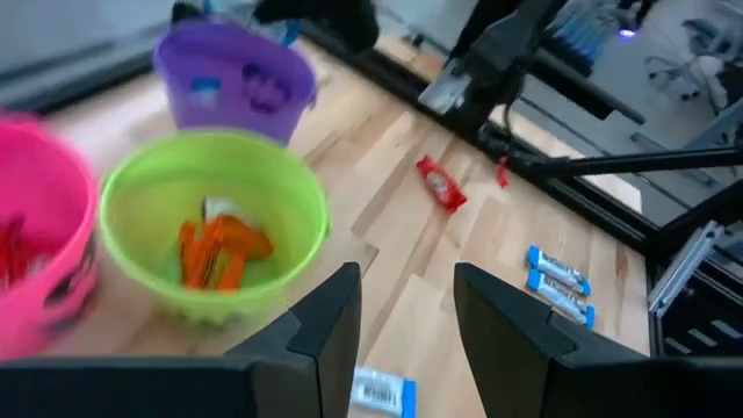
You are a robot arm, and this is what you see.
The direction from the purple cup seen at x=207, y=50 to the red candy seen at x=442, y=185 in the image: down or up?
[1] up
[2] down
2
i'm wondering: would 20 cm forward leave the fingertips short of the purple cup seen at x=207, y=50?
[1] No
[2] Yes
2
From the camera's view, to reach the purple cup seen at x=207, y=50, which way must the pink cup seen at x=48, y=180 travel horizontally?
[1] right
[2] left
1
As seen in the frame, on which horizontal side of the red candy are the fingertips?
[1] left
[2] right
1
To get to the pink cup seen at x=48, y=180, does the purple cup seen at x=207, y=50 need to travel up or down in the frame?
[1] up
[2] down
2
